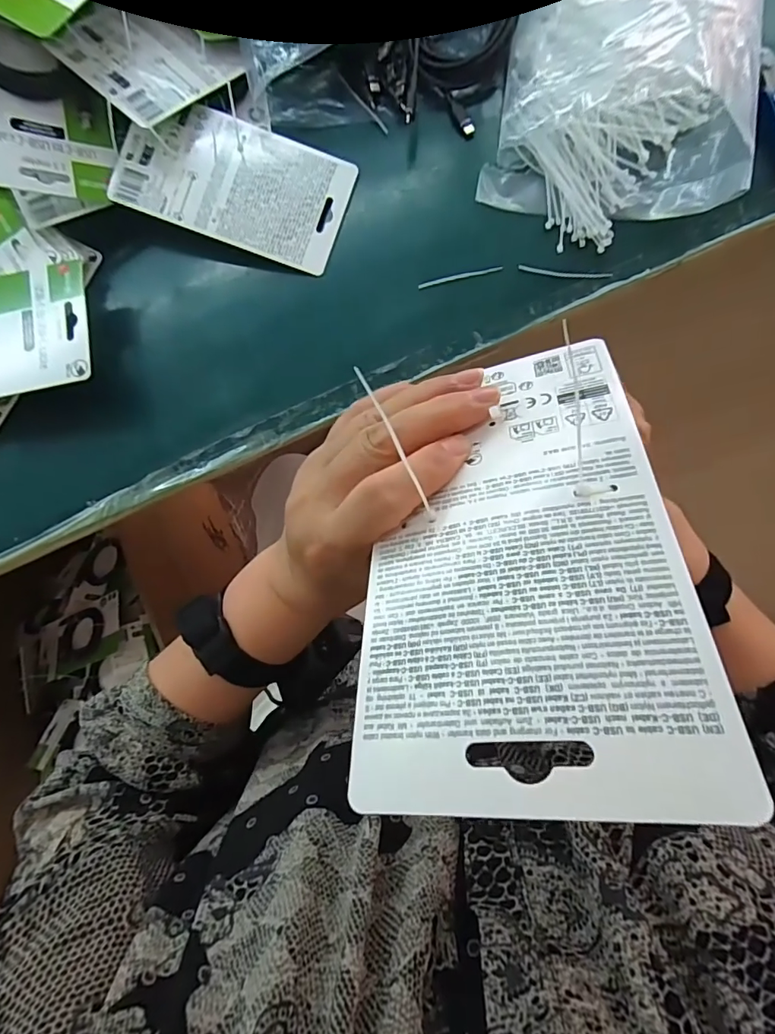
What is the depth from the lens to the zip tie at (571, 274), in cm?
37.3
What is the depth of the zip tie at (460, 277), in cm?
38.2
